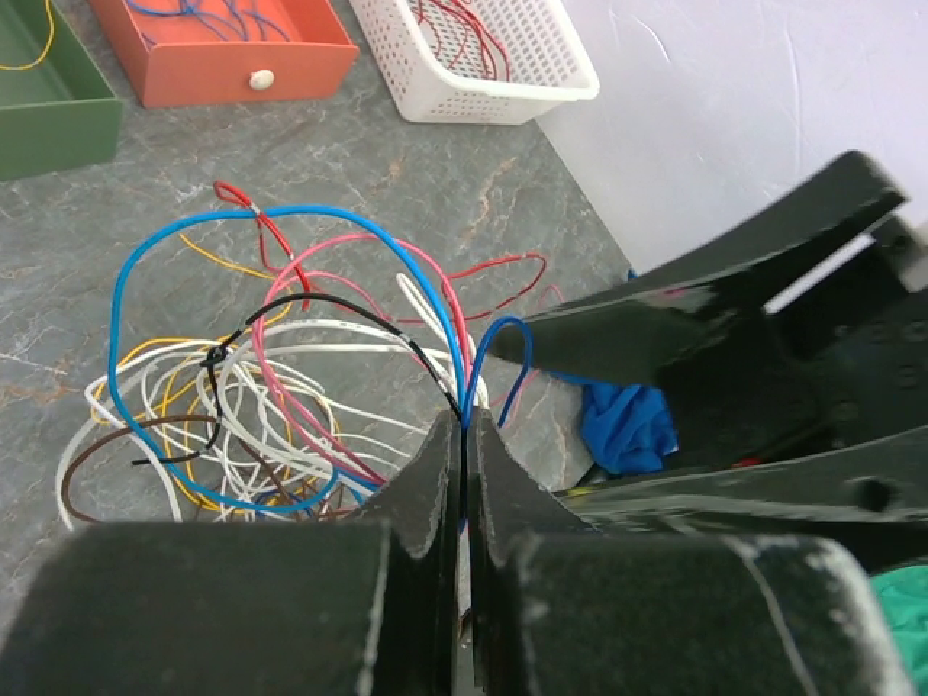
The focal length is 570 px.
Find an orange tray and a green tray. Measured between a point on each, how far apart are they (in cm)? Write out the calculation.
Orange tray: at (176, 61), depth ≈ 42.2 cm
Green tray: at (60, 108), depth ≈ 35.0 cm
Difference in the image plane ≈ 7.4 cm
Depth difference = 42.2 − 35.0 = 7.2 cm
Distance = √(difference in the image plane² + depth difference²) = √(7.4² + 7.2²) = 10.3 cm
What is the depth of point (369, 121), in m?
0.59
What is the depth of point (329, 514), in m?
0.42
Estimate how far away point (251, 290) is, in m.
0.45
